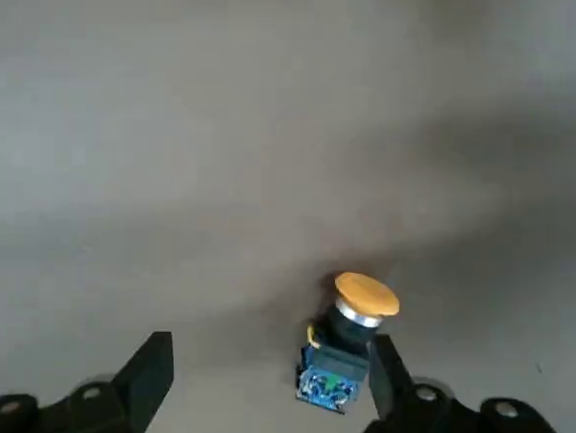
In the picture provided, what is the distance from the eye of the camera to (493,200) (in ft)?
0.72

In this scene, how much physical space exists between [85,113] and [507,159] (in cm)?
23.6

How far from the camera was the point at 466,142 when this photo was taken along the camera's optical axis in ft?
0.70

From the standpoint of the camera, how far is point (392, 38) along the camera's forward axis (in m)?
0.20

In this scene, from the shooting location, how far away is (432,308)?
0.769 feet

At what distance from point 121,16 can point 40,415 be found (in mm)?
186

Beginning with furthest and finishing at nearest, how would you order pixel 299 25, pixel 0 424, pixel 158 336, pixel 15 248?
pixel 15 248 → pixel 299 25 → pixel 158 336 → pixel 0 424

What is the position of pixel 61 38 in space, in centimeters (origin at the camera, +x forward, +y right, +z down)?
(20.1, -11.8, -9.4)

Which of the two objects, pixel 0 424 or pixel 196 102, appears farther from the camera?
pixel 196 102

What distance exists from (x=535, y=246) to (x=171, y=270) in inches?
8.61

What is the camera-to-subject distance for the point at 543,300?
23.3 centimetres

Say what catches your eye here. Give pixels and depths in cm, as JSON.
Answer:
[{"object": "bottle", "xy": [346, 342], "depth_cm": 21.1}]

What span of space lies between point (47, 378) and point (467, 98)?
30.7 cm

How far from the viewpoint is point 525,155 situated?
21.4 cm

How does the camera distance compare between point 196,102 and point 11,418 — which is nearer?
point 11,418

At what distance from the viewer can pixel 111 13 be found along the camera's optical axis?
0.20 m

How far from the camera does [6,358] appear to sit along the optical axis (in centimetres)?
24.3

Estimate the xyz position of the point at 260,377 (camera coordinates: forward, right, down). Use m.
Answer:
(0.246, -0.018, 0.103)
